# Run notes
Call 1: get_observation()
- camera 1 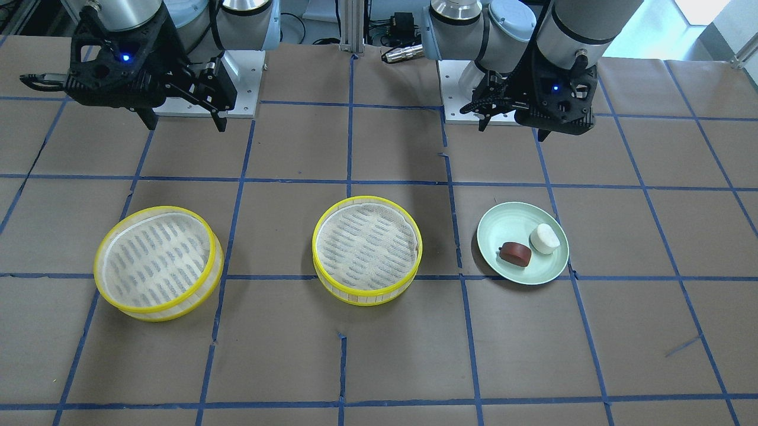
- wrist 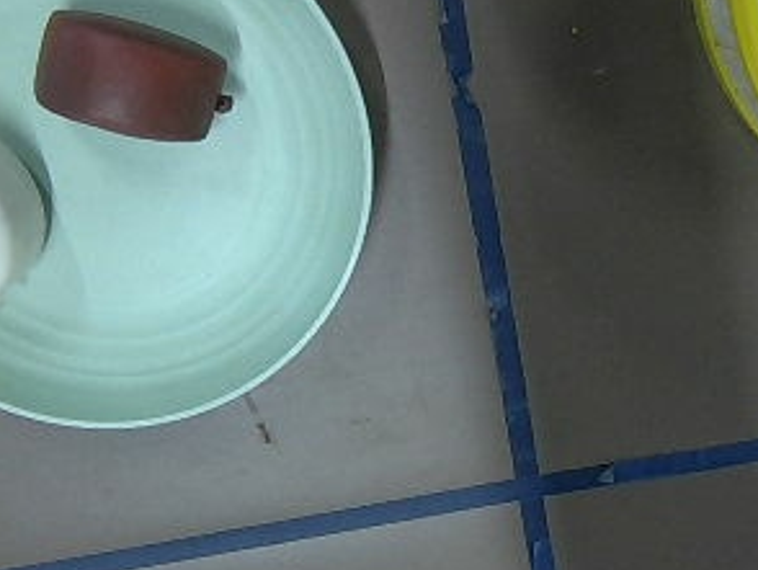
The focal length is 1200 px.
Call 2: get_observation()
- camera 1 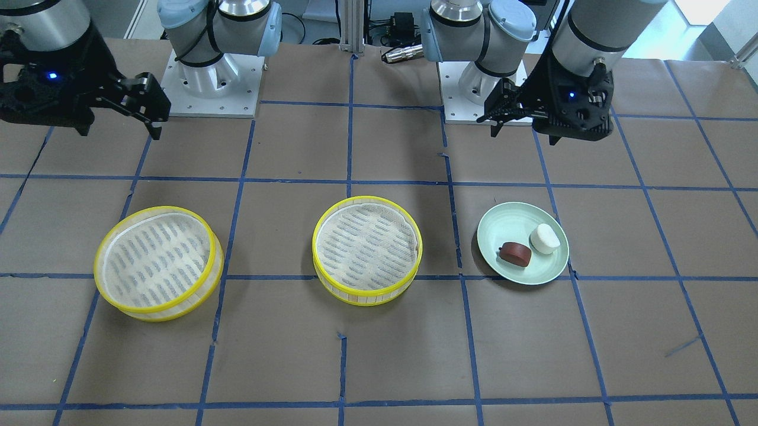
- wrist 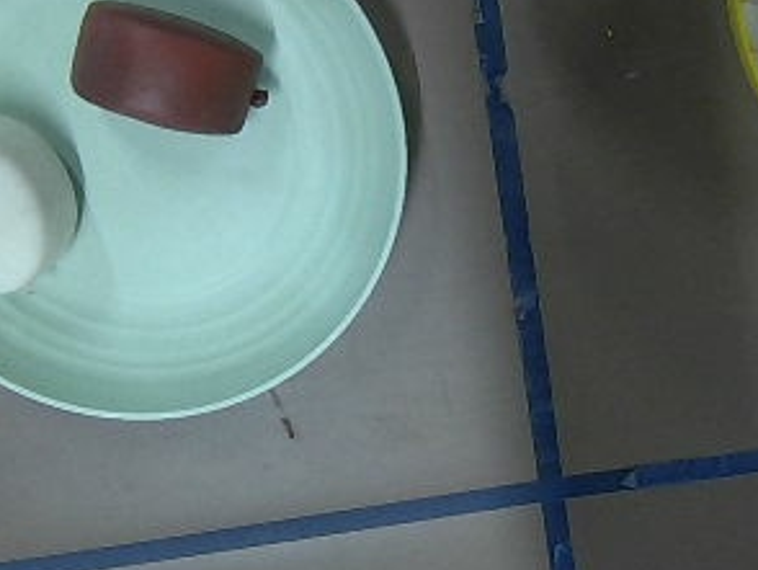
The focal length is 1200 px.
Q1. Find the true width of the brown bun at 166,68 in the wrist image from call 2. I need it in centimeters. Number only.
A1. 3.6

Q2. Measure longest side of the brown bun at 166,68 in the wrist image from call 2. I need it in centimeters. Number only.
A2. 6.6

